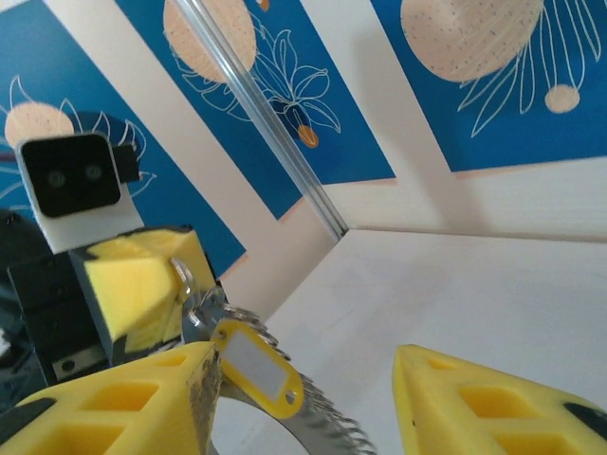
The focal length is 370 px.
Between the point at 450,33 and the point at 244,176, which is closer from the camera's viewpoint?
the point at 450,33

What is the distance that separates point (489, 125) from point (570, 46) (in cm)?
13.7

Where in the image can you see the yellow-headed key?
(256,370)

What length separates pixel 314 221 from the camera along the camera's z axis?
0.981 metres

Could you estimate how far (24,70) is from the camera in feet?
2.087

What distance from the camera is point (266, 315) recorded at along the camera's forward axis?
2.986 feet

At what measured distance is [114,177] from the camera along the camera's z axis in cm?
21.0

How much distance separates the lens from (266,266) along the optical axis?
0.906m

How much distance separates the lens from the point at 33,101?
2.113 ft

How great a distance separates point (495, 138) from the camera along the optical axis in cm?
53.7

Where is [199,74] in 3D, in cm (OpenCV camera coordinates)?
(-22.0, -33.1, 80.1)

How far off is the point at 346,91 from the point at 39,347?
61.6 centimetres

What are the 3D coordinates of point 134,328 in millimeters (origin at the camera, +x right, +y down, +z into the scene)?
(-66, 40, 146)

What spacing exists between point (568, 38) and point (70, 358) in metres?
0.533

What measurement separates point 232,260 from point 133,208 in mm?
648

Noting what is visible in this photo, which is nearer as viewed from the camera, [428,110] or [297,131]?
[428,110]

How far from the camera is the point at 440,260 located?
0.675 m

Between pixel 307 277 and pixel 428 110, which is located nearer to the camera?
pixel 428 110

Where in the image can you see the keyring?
(327, 428)
